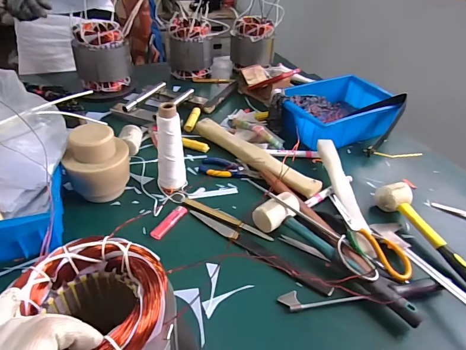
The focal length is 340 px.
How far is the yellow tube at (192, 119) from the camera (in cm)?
88.3
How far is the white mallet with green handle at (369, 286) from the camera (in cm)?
53.2
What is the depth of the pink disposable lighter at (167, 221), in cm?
59.2
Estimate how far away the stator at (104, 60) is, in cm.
98.5
